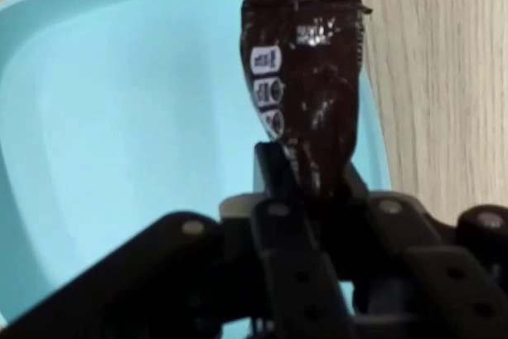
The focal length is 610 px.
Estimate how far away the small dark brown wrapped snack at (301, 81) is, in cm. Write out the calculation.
Actual span ≈ 2.6 cm
Edges: (245, 76), (359, 88)
Apparent span = √((359 − 245)² + (88 − 76)²) = 115 px
Distance from the camera = focal length × actual span ÷ apparent span = 610 × 2.6 ÷ 115 = 13.8 cm
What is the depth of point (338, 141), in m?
0.14
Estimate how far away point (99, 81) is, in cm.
28.3
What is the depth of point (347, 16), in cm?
13.5
